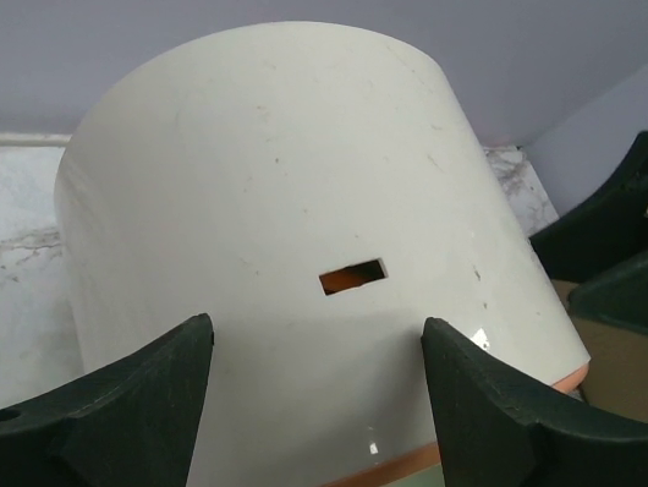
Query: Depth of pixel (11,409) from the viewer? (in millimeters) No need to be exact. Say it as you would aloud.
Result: Eighty millimetres
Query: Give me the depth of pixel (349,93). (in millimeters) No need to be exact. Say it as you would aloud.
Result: One hundred seventy-six millimetres
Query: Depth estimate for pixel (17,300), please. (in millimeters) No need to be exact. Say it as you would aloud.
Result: Three hundred seventeen millimetres
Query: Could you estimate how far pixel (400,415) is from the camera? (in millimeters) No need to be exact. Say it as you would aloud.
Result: One hundred forty-one millimetres
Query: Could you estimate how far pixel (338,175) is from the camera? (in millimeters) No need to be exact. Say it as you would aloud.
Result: One hundred sixty-two millimetres
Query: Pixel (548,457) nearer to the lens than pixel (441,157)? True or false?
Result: True
